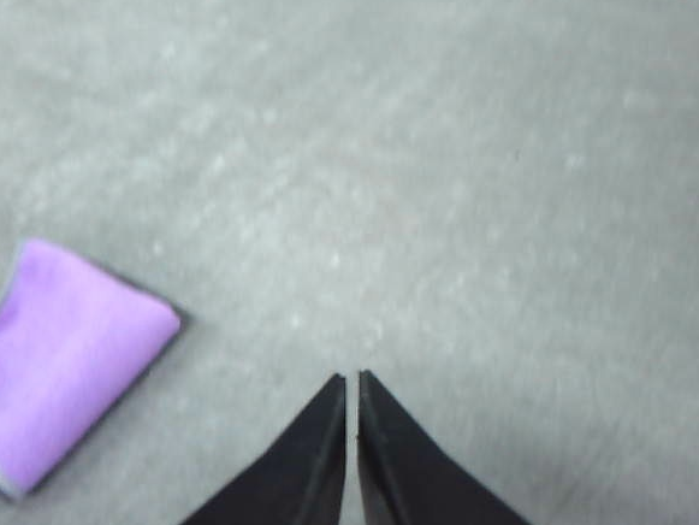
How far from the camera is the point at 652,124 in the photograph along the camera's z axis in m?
0.42

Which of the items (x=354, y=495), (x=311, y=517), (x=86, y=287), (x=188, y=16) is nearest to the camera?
(x=311, y=517)

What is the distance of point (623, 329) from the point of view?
0.31m

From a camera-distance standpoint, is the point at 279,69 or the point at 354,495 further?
the point at 279,69

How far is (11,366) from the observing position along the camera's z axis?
32.9cm

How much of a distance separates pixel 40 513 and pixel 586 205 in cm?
37.4

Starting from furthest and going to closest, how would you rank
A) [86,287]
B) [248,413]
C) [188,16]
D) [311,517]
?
1. [188,16]
2. [86,287]
3. [248,413]
4. [311,517]

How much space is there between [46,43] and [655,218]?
25.59 inches

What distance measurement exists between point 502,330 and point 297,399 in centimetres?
12.5

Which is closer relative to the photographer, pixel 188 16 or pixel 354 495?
pixel 354 495

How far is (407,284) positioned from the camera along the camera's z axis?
0.35 metres

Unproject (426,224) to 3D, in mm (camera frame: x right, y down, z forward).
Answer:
(54, -26, 379)

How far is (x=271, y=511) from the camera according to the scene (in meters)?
0.07

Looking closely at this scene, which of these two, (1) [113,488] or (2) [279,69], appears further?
(2) [279,69]

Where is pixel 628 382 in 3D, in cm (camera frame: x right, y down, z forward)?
(14.8, 6.4, 29.0)

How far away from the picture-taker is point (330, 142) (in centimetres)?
45.1

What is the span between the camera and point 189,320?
1.150 feet

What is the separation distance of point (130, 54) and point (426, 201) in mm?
391

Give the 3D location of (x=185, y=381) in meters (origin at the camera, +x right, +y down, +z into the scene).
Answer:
(-0.097, 0.070, 0.322)

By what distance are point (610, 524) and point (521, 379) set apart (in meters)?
0.08

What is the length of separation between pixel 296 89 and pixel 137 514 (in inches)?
14.68

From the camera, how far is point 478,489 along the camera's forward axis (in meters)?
0.08

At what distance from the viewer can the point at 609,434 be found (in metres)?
0.27
